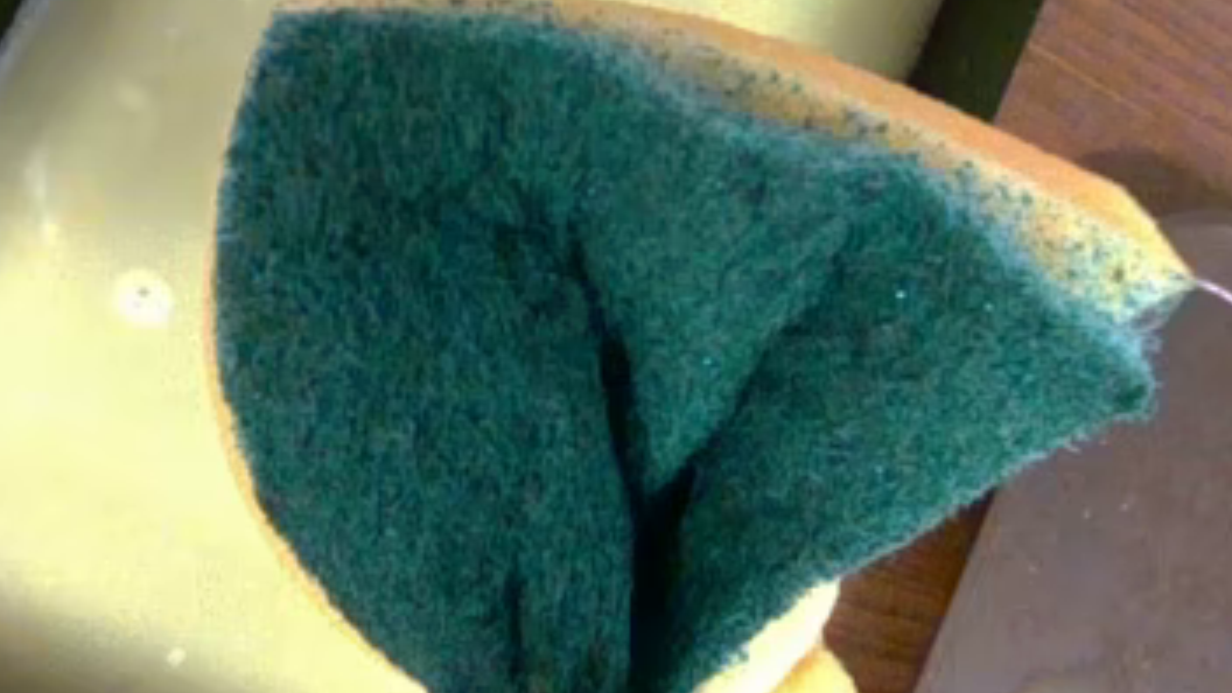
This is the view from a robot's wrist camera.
1. How wide does the hand have to open to take the green sponge at (652, 344)?
5.3 centimetres.
2. What's the distance from my viewpoint to the green sponge at (652, 344)?
8.6 centimetres.
